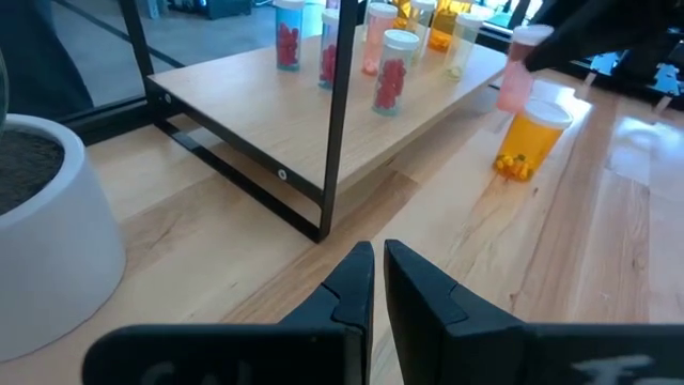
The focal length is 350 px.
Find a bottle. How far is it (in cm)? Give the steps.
Pixel: (400, 42)
Edge pixels: (388, 114), (402, 31)
Size in the image = sqrt((402 - 388)^2 + (114 - 31)^2) = 84 px
True size: about 6.2 cm
Distance = focal length * true size / size in the image = 350 * 6.2 / 84 = 25.8 cm
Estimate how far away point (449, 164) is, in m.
0.33
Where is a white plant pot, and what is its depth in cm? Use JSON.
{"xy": [62, 251], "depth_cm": 14.3}
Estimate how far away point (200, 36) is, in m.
2.36
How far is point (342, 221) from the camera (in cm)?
24.8
